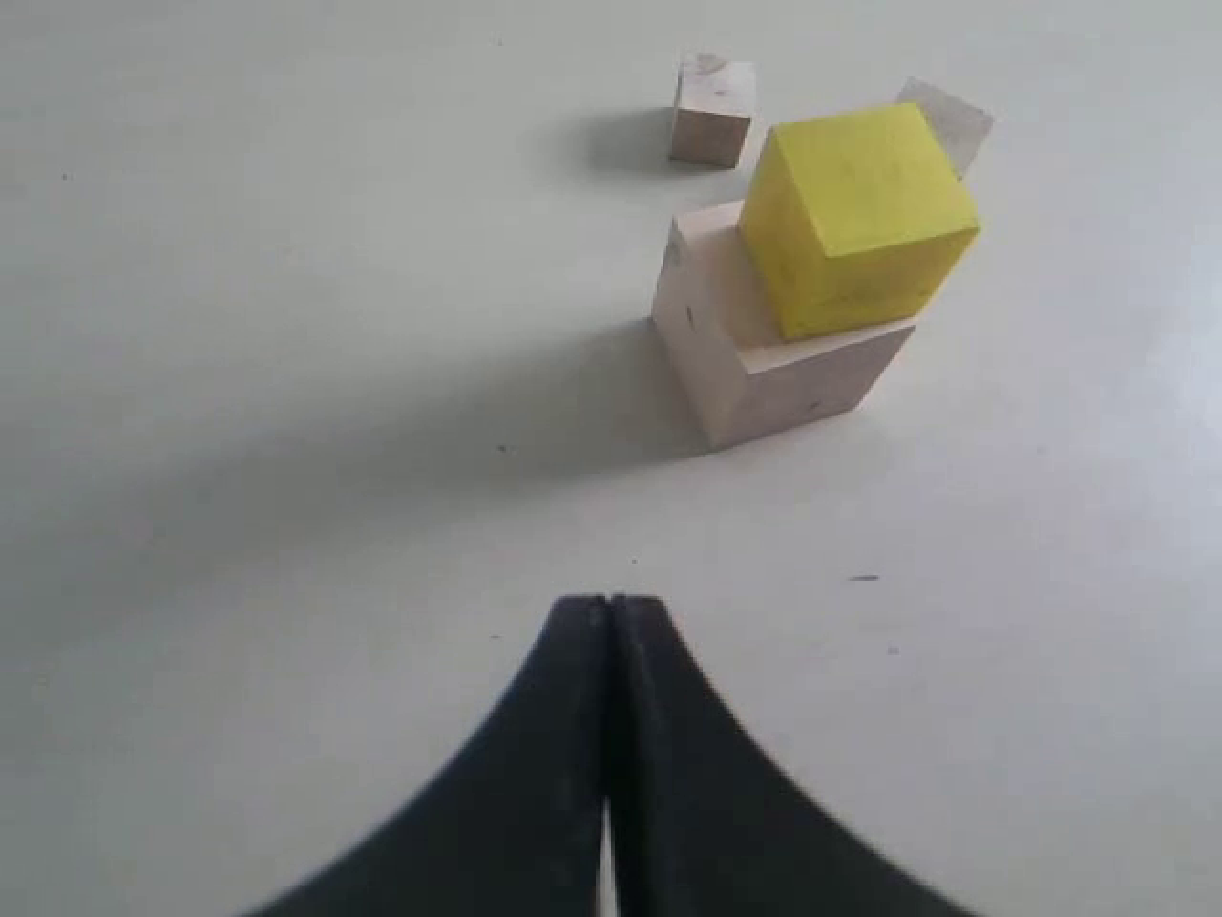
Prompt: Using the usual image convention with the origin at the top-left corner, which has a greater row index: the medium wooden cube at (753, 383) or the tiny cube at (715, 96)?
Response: the medium wooden cube

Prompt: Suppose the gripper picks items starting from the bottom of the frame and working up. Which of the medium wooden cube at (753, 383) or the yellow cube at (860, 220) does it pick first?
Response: the medium wooden cube

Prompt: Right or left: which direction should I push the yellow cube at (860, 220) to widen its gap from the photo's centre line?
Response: right

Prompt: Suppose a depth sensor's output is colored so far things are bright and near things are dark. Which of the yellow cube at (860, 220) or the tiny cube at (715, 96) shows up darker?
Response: the yellow cube

